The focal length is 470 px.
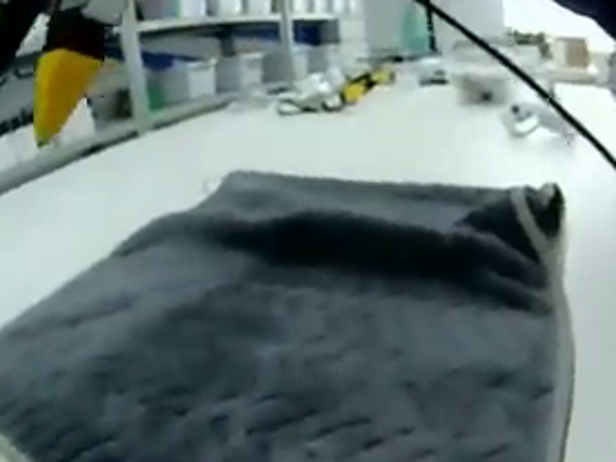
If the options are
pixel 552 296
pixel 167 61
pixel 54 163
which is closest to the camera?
pixel 552 296

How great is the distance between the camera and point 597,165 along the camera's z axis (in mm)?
513

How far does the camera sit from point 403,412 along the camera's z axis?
0.584 ft

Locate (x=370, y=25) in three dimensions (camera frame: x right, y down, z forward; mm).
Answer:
(663, -2393, 5054)

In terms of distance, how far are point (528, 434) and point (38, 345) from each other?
11.02 inches

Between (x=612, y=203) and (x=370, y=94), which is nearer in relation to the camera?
(x=612, y=203)

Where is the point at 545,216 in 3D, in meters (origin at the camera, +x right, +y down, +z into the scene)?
(0.171, -0.015, 0.312)

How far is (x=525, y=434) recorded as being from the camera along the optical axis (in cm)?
15.7

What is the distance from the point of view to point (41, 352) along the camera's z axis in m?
0.253

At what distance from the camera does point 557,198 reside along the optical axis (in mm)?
333

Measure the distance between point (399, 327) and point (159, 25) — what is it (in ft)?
9.133

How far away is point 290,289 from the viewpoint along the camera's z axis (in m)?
0.282

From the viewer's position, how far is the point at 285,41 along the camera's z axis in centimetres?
350.3

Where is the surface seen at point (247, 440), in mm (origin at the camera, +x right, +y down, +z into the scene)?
(-25, 82, 173)

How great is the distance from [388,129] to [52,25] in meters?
0.662

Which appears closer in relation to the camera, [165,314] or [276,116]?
[165,314]

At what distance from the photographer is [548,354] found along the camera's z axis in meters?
0.198

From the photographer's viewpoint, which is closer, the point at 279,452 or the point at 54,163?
the point at 279,452

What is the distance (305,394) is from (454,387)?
65 millimetres

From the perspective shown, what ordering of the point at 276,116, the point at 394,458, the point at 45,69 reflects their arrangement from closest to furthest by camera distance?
the point at 394,458 < the point at 45,69 < the point at 276,116

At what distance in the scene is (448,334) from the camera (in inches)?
8.71

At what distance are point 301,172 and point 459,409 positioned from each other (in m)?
0.442

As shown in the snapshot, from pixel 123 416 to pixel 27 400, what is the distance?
0.074 m
